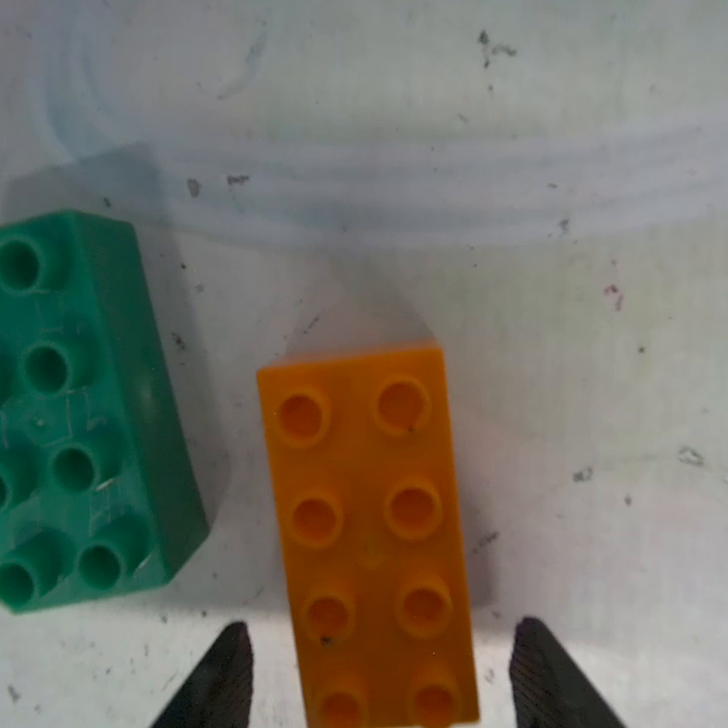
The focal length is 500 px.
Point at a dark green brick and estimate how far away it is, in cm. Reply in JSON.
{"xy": [53, 405], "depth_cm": 8.9}
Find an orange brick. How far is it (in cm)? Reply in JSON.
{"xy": [368, 530], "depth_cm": 8.6}
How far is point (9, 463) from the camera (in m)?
0.089
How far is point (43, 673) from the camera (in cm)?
11.7
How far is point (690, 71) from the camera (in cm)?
9.3
